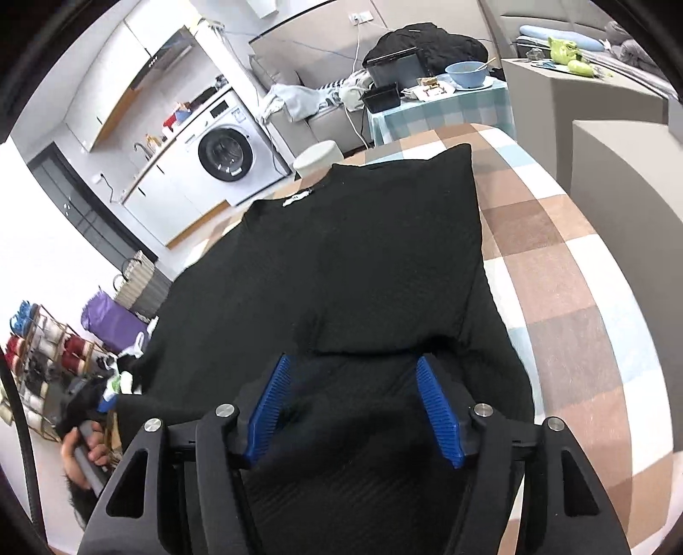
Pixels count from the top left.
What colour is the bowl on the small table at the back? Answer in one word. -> Blue
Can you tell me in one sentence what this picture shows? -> A black garment lies partly folded on a checkered cloth in front of a robot's grippers, with a kitchen area, a washing machine and a shoe rack in the background.
From the camera, how far is the spot at pixel x=297, y=201 in centimetres? Roughly is fine. -> The camera is 42 centimeters from the spot at pixel x=297, y=201.
How far would I have to move to get from the washing machine at x=224, y=156 to the spot at pixel x=297, y=201 in a straight line in centimetres? Roughly is fine. -> 208 centimeters or so.
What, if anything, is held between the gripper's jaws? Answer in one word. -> Nothing
